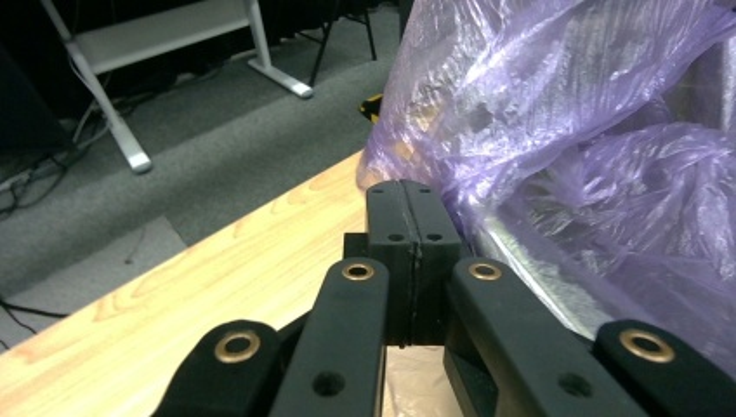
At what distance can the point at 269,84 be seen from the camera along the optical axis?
72.89 inches

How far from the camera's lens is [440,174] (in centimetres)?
12.0

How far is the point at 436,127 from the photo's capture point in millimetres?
129

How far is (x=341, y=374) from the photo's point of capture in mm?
51

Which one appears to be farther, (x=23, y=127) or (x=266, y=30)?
(x=266, y=30)

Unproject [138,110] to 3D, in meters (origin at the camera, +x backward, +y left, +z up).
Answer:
(-1.701, 1.040, 0.444)

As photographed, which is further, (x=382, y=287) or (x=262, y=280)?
(x=262, y=280)

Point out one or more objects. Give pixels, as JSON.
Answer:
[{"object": "purple film", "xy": [556, 131]}]

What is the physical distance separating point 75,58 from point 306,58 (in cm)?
103.6

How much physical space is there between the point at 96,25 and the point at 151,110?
0.371 m

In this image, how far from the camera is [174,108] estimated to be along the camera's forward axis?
5.622 feet

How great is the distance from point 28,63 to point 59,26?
0.174 metres

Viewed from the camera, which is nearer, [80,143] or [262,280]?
[262,280]

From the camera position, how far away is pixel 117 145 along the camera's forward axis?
5.003 feet

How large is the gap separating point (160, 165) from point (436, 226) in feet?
5.150

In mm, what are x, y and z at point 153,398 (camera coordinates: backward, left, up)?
(-246, 140, -126)

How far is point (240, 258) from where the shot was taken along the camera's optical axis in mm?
326

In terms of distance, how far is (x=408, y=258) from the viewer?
0.085 m
